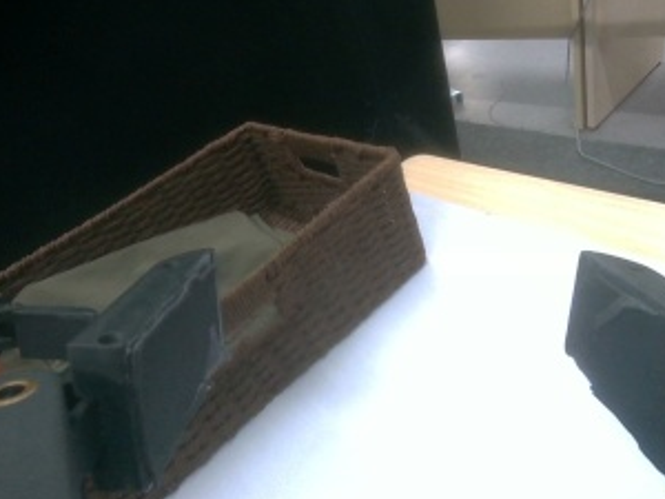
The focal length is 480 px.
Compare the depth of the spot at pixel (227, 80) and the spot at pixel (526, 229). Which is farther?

spot at pixel (227, 80)

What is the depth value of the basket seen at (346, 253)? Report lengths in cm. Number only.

39.7

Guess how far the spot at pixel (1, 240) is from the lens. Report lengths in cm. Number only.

107.8

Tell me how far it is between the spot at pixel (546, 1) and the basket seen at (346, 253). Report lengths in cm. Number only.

155.6

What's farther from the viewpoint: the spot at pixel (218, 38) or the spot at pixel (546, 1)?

spot at pixel (546, 1)

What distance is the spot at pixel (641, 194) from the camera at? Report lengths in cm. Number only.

137.5

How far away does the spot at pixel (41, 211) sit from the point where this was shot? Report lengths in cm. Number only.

111.0

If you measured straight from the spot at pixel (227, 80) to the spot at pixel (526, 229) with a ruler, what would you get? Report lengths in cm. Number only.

106.5

